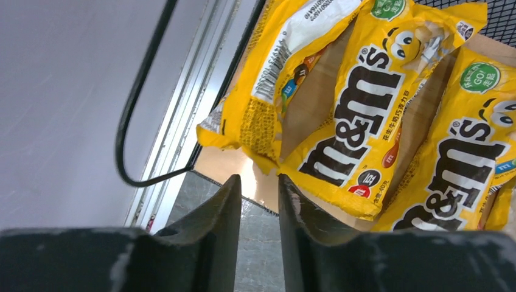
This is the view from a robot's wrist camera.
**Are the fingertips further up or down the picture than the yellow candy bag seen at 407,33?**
down

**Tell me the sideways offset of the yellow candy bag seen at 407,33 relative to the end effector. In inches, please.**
right 2.9

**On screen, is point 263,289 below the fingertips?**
yes

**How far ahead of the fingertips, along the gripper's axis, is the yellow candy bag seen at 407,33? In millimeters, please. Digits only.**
45

